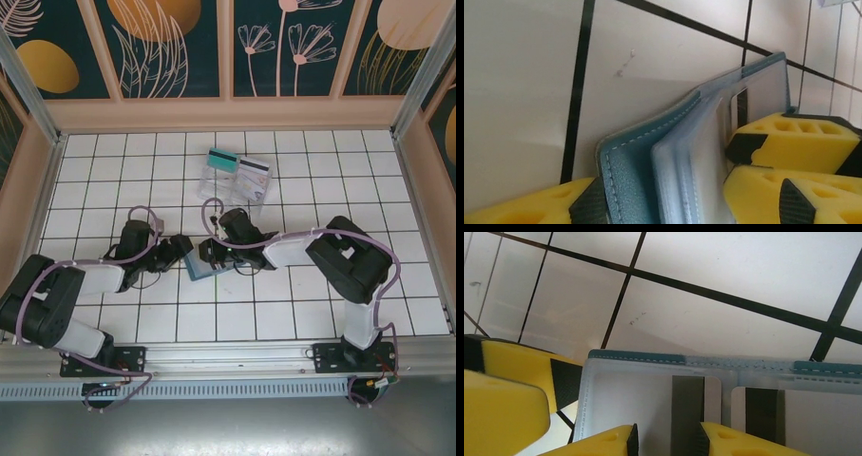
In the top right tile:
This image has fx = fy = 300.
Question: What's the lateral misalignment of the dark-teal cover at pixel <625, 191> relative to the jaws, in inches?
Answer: Best guess: 0.9 inches left.

